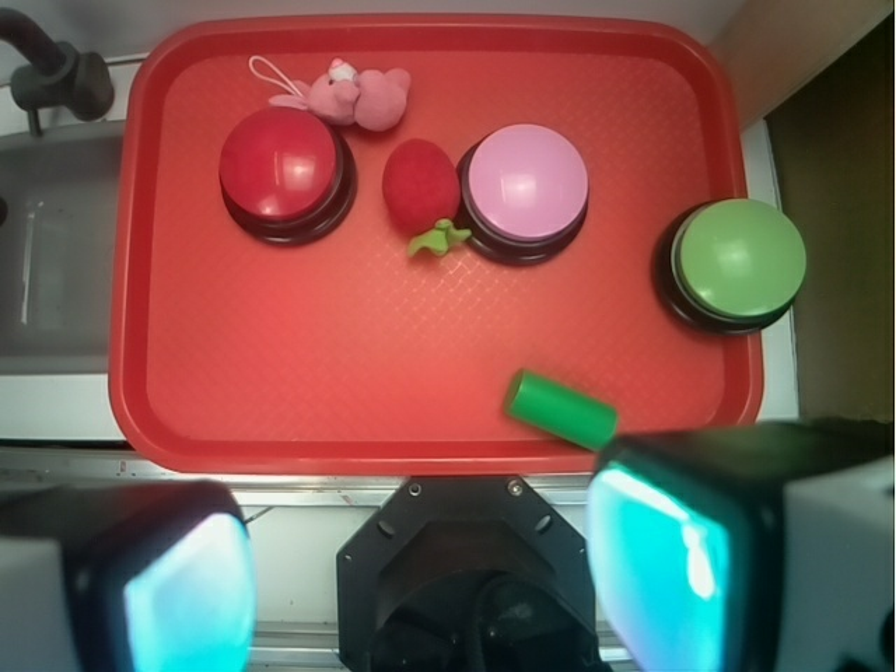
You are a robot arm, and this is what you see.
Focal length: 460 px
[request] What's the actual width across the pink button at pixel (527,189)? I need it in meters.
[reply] Roughly 0.075 meters
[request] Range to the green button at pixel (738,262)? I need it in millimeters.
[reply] Roughly 260 millimeters
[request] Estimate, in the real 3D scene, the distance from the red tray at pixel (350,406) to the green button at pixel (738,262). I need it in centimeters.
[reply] Roughly 24.9 centimeters
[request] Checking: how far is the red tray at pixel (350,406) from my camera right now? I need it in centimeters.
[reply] Roughly 29.6 centimeters
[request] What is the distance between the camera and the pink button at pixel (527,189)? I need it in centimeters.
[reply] Roughly 27.4 centimeters
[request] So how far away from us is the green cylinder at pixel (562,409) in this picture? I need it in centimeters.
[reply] Roughly 27.0 centimeters
